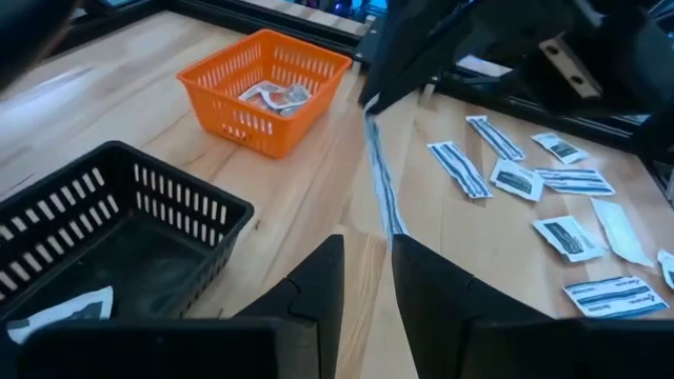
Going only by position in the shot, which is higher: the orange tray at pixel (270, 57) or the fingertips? the orange tray at pixel (270, 57)
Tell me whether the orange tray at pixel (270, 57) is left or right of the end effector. left
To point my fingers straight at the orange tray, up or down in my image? up
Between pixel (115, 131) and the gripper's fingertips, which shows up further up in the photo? pixel (115, 131)
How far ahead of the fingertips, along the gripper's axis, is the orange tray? 34.8 cm
